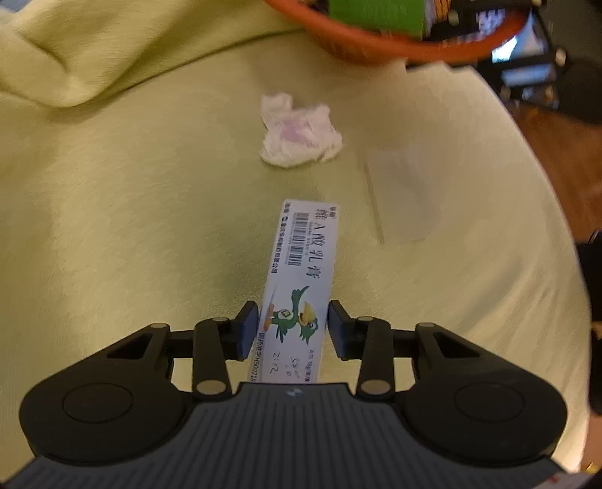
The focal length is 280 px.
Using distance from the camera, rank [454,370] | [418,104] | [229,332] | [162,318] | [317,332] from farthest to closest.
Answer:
1. [418,104]
2. [162,318]
3. [317,332]
4. [229,332]
5. [454,370]

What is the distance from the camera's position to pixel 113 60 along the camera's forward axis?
20.1 cm

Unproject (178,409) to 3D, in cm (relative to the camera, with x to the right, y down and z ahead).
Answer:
(-2.6, 3.8, 5.0)

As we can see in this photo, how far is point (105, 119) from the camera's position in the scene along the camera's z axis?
0.241 meters

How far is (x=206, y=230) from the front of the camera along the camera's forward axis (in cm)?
21.7

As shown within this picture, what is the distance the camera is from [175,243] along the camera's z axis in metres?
0.216

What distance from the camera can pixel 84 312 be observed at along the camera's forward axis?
20.1cm

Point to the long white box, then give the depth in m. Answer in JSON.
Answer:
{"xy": [301, 278], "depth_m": 0.151}

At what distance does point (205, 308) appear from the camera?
0.205 metres

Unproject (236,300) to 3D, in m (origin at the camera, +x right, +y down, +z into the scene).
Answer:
(-0.044, 0.046, 0.206)

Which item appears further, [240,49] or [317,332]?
[240,49]

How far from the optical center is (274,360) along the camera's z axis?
13.2 cm

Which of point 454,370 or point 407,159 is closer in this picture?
point 454,370

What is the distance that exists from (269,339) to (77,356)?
0.631ft

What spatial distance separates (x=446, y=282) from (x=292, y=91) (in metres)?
0.226

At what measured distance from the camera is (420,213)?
0.223 m

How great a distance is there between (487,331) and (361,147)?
0.671 feet

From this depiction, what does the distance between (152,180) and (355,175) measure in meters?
0.179
